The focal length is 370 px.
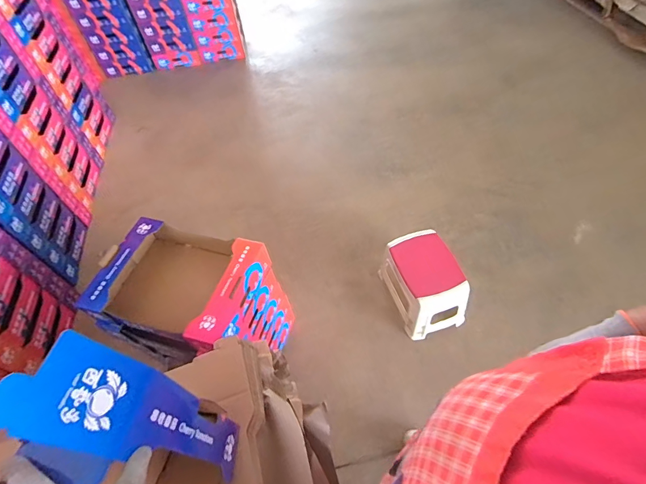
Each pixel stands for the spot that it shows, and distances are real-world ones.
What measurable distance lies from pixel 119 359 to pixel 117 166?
2030 millimetres

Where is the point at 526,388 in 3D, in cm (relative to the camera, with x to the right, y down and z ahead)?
(13.1, 9.4, 23.2)

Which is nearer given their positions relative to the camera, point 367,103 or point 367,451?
point 367,451

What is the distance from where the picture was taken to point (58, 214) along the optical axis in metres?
1.626

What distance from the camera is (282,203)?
68.48 inches

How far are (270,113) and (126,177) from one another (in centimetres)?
86.3

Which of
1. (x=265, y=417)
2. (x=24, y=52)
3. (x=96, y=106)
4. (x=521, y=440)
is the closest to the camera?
(x=521, y=440)

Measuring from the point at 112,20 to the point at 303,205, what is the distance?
169.5 centimetres

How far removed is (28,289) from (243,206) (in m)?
0.860

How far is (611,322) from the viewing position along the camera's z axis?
324 millimetres

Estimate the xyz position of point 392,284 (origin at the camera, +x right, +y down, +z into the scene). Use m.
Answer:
(0.270, 0.162, 1.426)

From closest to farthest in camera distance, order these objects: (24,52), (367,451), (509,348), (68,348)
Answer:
(68,348)
(367,451)
(509,348)
(24,52)

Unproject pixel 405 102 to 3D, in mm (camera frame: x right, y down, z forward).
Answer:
(531, -894, 2360)

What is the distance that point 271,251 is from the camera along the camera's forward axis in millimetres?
1602

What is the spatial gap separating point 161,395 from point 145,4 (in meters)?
2.517

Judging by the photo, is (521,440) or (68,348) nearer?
(521,440)

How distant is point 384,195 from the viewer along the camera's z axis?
169.9cm

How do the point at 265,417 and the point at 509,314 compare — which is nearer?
the point at 265,417

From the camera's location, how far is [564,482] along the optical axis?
0.567 ft

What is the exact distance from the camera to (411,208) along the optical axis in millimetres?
1696

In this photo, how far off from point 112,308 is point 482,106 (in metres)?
2.404

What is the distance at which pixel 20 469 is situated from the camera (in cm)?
34.4

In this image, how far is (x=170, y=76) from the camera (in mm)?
2308
